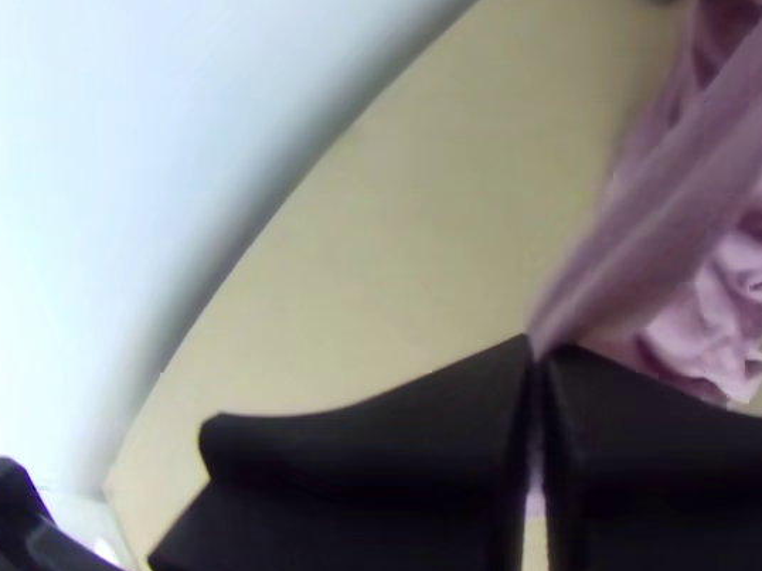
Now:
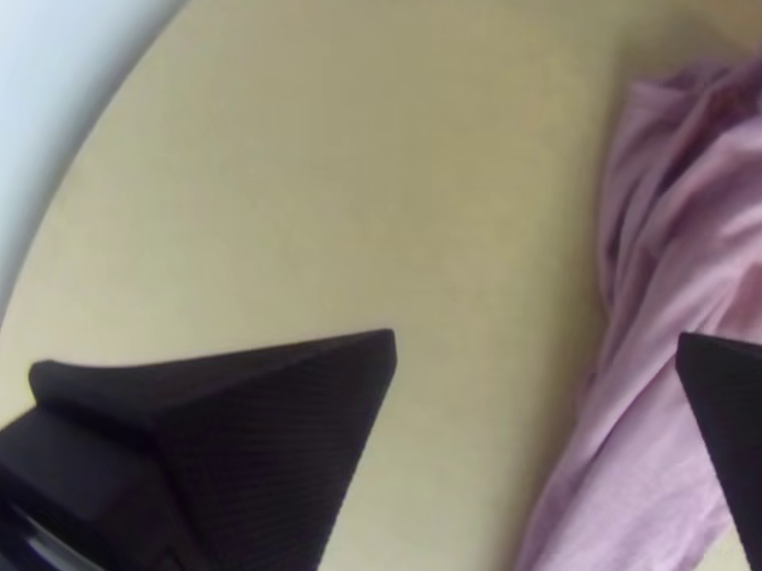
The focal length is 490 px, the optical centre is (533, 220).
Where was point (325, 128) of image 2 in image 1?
[623, 109]
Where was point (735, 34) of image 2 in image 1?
out of view
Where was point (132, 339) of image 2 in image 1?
[413, 267]
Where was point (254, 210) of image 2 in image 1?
[558, 167]
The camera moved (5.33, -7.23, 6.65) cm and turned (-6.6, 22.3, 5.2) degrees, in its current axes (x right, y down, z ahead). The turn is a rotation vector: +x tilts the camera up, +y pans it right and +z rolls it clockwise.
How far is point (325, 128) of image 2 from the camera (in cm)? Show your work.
In image 1: (623, 109)
Lens distortion: too large to triangulate
Depth ≈ 30.6 cm
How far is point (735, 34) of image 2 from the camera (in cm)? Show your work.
In image 1: out of view, so can't triangulate
Depth ≈ 35.6 cm
